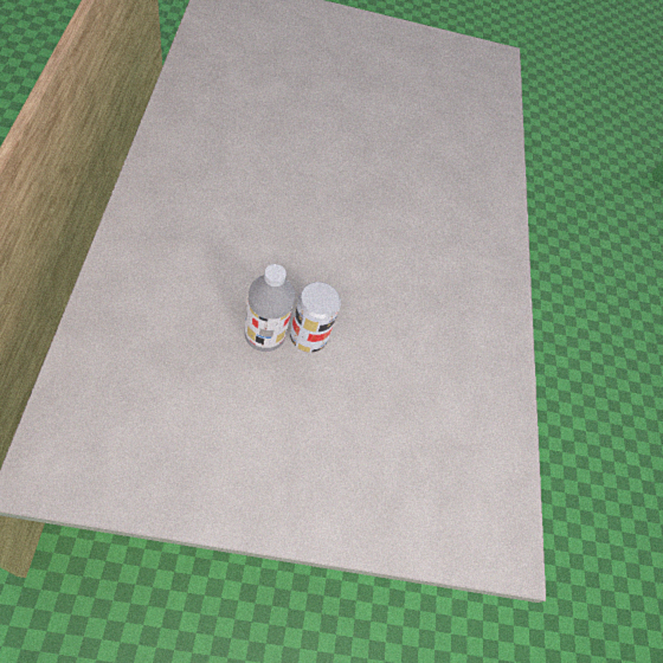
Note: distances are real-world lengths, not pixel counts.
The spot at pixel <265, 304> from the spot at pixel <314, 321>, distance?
0.08 m.
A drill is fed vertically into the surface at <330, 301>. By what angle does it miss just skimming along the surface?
89°.
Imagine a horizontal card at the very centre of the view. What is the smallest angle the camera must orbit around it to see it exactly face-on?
31°.
